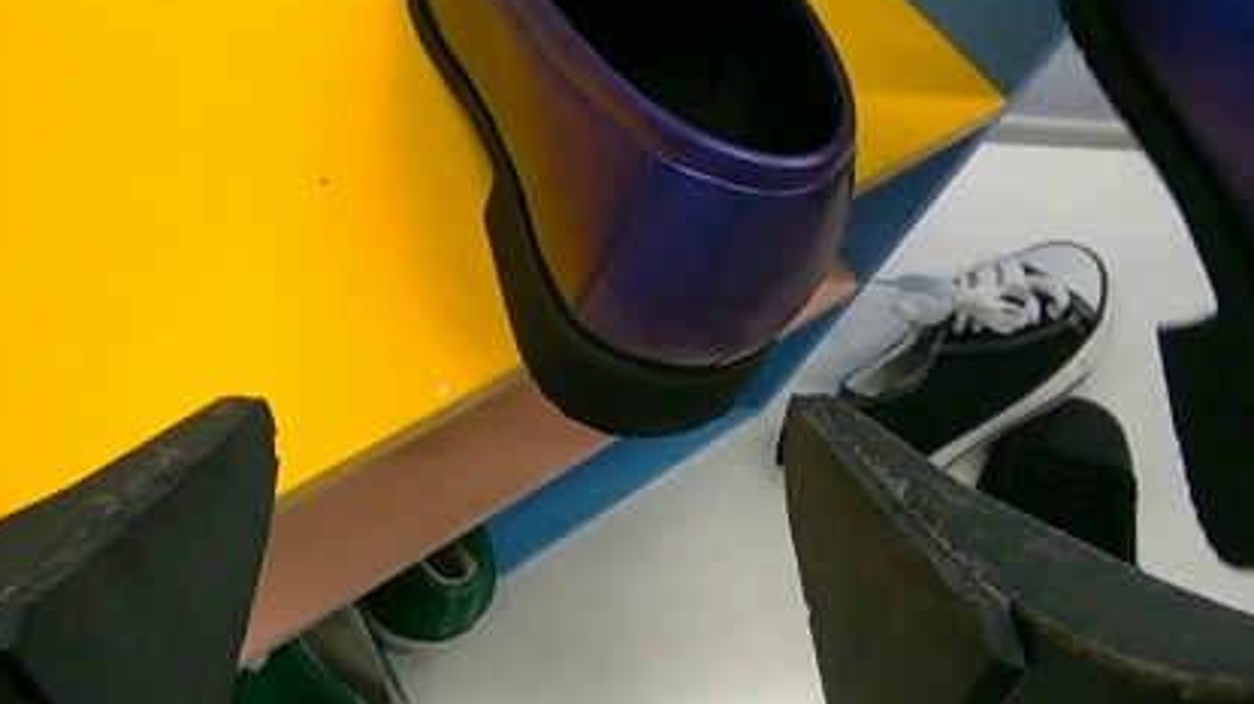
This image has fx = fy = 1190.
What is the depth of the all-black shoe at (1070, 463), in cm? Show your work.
Actual size: about 7.7 cm
Edges: (1007, 433), (1135, 495)
Size in the image = sqrt((1135 - 1007)^2 + (495 - 433)^2) = 142 px
Distance from the camera = focal length * actual size / size in the image = 1190 * 7.7 / 142 = 64.5 cm
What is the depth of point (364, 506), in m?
0.45
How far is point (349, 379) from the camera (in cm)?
32.7
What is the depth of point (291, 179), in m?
0.36
